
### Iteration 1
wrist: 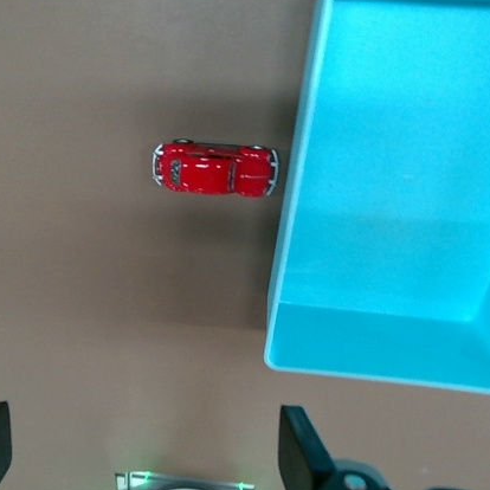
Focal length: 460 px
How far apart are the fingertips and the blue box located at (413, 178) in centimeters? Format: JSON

{"estimate_cm": 37.7}


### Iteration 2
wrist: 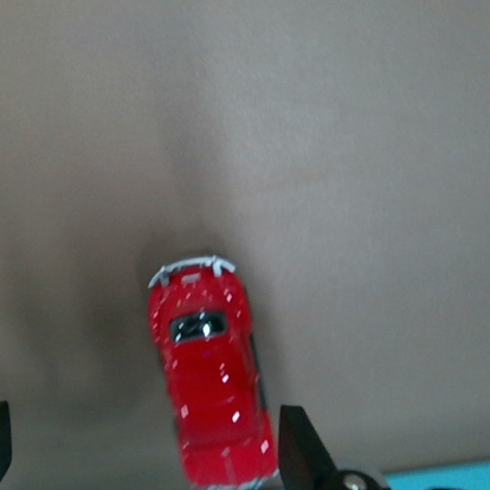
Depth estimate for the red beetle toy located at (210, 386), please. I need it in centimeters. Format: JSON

{"estimate_cm": 19.3}

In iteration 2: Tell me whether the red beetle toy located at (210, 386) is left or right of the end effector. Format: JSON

{"estimate": "right"}

